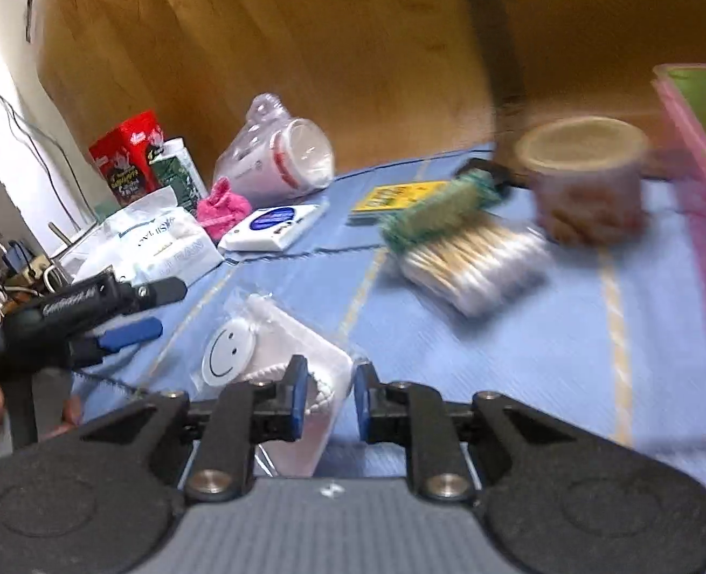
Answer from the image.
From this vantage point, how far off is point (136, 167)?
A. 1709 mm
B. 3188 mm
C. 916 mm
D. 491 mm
D. 491 mm
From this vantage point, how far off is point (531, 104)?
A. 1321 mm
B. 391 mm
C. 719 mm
B. 391 mm
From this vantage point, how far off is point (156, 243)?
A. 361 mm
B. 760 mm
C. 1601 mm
A. 361 mm
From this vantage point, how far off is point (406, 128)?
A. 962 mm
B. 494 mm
B. 494 mm
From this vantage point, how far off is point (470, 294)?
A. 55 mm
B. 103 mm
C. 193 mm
C. 193 mm
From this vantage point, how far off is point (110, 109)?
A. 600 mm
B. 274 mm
A. 600 mm
